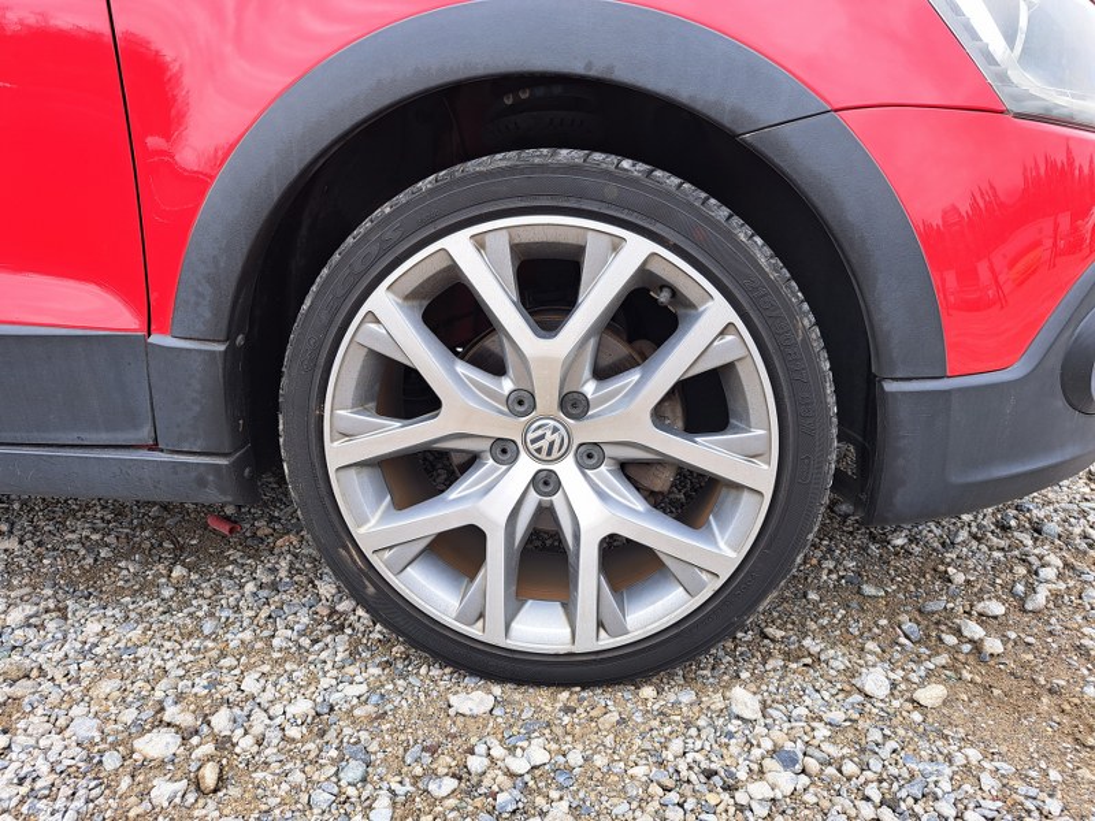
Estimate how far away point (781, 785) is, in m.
0.709
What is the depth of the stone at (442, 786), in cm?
70.7
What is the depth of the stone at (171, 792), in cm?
70.1
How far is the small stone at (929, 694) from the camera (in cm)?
84.5
